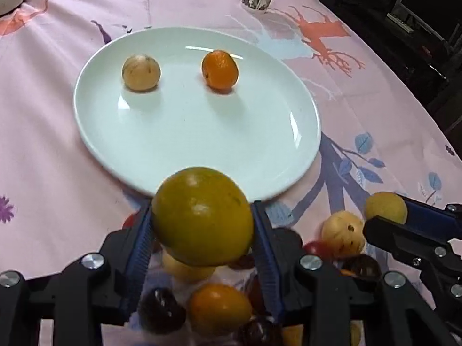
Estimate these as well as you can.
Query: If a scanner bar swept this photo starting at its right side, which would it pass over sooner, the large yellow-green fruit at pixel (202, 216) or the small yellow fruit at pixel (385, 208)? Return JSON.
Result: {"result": "the small yellow fruit"}
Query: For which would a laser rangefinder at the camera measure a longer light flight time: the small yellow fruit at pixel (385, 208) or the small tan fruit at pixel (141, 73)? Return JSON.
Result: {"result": "the small tan fruit"}
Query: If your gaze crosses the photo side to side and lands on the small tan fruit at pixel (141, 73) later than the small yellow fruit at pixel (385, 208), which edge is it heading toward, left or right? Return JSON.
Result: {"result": "left"}
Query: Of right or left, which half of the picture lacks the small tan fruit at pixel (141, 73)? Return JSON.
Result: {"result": "right"}
